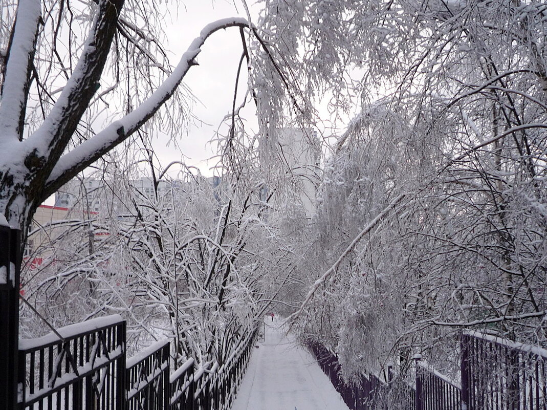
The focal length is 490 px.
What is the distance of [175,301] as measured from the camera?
9125 mm

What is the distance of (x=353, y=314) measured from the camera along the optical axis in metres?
8.61

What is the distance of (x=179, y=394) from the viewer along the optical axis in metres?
5.58

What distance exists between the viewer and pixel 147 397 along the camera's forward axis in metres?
4.19

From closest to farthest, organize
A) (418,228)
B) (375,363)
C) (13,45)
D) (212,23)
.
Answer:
(13,45) < (212,23) < (418,228) < (375,363)

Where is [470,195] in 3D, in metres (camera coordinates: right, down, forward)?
(2.77, -0.14, 6.86)

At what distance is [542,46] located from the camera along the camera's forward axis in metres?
4.17

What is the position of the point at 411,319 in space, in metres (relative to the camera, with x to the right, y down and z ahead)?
(2.15, 1.79, 7.60)

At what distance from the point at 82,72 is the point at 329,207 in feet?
23.9

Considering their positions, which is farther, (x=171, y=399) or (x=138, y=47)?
(x=171, y=399)

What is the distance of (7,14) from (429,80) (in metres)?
3.37

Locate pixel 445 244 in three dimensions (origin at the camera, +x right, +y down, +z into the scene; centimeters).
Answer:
(205, 47, 579)

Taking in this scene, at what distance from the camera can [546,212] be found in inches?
156

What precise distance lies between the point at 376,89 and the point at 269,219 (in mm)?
9333

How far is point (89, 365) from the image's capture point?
2.86 metres

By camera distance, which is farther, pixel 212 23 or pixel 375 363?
pixel 375 363

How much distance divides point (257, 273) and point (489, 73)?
360 inches

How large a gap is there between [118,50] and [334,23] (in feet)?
5.66

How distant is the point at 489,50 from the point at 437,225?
3.09 m

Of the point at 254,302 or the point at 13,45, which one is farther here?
the point at 254,302

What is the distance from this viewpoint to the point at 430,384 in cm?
729

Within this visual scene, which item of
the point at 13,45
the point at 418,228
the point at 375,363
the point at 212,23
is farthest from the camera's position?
the point at 375,363

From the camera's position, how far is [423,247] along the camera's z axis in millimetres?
5949
